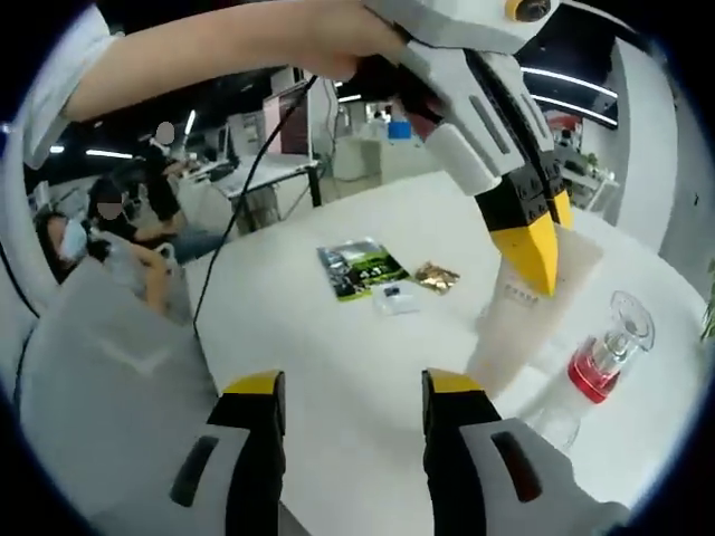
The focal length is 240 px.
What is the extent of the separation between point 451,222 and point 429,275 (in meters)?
0.229

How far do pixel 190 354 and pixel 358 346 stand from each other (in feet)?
0.774

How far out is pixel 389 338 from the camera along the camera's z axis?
0.890 feet

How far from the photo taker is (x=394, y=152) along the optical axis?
2617mm

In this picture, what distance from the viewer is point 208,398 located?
20.9cm

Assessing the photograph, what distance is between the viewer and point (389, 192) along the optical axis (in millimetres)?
746

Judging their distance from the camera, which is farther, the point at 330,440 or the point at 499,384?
the point at 330,440

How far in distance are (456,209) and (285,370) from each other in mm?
577

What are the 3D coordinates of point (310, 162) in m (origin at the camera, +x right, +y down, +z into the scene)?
(-0.119, -0.289, 0.589)

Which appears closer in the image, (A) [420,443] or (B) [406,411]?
(A) [420,443]

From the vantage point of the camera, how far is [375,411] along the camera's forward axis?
0.198 metres

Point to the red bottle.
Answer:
(598, 363)

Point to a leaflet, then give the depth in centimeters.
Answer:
(363, 266), 39.8 centimeters

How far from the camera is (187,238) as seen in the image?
117.5 centimetres

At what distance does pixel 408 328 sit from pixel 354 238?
0.847ft

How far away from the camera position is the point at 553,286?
0.281 feet

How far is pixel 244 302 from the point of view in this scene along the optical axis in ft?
1.145

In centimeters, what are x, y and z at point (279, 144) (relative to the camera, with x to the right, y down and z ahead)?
(-24.6, -41.6, 68.5)
